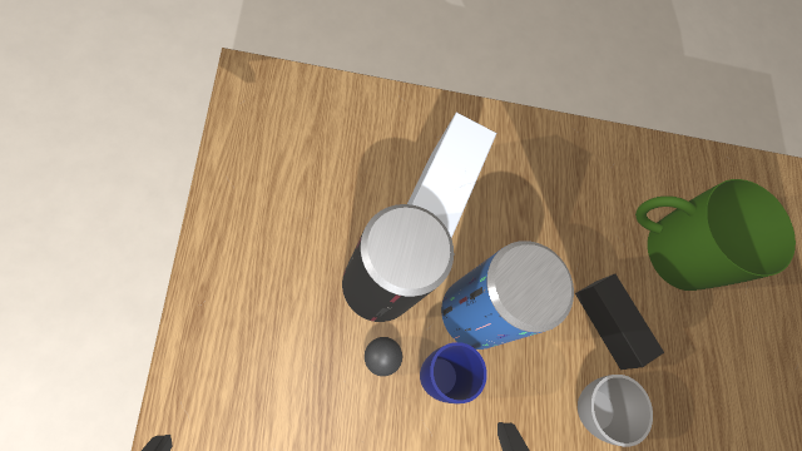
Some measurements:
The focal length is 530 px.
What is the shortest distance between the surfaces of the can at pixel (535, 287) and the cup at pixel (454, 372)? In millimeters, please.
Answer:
12mm
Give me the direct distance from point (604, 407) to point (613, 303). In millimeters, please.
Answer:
94mm
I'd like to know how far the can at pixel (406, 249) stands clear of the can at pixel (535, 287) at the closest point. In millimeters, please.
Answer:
26mm
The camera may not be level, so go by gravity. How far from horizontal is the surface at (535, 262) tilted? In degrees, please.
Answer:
0 deg
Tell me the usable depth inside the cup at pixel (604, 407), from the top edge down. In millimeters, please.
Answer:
39mm
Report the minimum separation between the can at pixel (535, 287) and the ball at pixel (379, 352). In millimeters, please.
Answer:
48mm
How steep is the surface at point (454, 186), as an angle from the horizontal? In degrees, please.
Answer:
0 deg
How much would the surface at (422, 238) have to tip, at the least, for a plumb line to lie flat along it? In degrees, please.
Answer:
90 deg
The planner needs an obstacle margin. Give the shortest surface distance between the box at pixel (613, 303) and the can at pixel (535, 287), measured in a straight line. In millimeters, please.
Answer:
72mm
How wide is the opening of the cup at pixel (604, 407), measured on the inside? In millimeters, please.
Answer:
52mm
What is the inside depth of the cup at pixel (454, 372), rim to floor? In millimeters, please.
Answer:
53mm
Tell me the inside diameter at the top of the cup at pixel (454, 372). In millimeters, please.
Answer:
40mm
